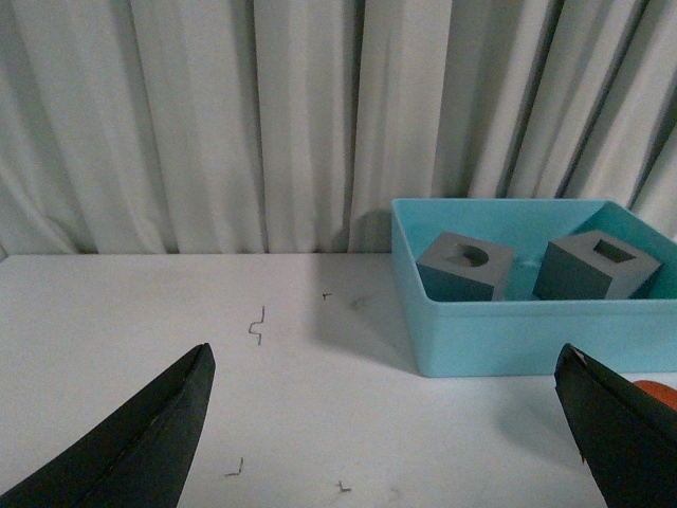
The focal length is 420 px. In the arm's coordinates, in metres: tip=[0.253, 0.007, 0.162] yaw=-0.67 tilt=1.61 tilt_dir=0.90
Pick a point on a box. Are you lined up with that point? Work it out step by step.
Box: at (630, 346)
Spot straight below the gripper: below the image
Error right in the image ≈ 0.295 m
Error up in the image ≈ 0.251 m
Image right, in the arm's axes = (cos(yaw), sin(yaw)) = (cos(-0.67), sin(-0.67)) = (0.784, -0.621)
Image up, in the arm's axes = (-sin(yaw), cos(yaw)) = (0.621, 0.784)
Move = error right · image right + error up · image up = 0.295 · (0.784, -0.621) + 0.251 · (0.621, 0.784) = (0.387, 0.014) m
Goal = tip + move = (0.253, 0.007) + (0.387, 0.014) = (0.640, 0.021) m
Distance to move = √(0.387² + 0.014²) = 0.387 m
Lined up (within 0.02 m)? 0.387 ≥ 0.02, so no
